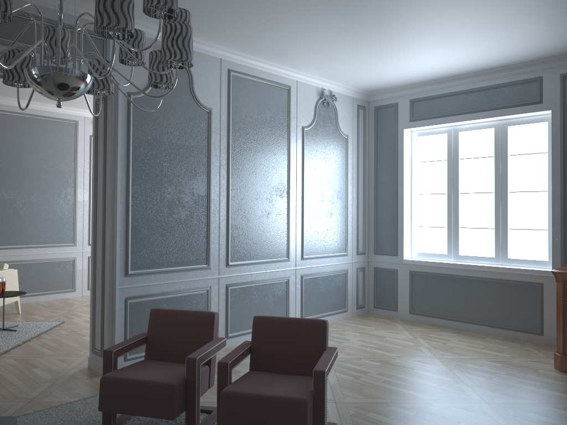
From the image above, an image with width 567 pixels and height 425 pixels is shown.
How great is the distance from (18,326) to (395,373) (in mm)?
3988

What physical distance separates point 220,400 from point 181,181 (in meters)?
2.18

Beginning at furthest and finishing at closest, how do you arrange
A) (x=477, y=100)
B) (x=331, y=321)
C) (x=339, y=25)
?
(x=331, y=321) → (x=477, y=100) → (x=339, y=25)

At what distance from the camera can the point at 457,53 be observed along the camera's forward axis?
180 inches

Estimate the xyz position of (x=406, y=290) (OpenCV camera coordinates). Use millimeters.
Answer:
(1442, 1022, 5774)

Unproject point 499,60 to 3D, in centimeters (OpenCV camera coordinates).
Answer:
(210, -140, 478)

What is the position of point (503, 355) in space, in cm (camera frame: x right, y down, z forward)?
(194, 134, 433)

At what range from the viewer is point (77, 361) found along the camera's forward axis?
160 inches

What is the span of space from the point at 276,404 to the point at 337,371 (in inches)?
63.7

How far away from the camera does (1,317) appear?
5726mm

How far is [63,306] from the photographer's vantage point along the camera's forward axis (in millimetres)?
6421

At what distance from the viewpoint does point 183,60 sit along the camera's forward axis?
69.7 inches

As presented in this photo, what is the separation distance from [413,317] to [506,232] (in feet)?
4.68

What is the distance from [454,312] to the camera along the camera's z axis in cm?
536

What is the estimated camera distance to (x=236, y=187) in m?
4.62

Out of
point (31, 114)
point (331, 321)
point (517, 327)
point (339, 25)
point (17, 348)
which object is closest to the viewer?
point (339, 25)

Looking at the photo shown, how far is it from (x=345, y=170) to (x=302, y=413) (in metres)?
3.83

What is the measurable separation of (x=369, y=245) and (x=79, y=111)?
4.61 metres

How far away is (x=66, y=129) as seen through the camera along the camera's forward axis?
7.10 m

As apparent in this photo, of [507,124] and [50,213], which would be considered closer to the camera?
[507,124]

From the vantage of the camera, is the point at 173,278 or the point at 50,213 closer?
the point at 173,278

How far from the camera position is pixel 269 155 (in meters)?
4.93

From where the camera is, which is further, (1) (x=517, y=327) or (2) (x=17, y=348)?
(1) (x=517, y=327)
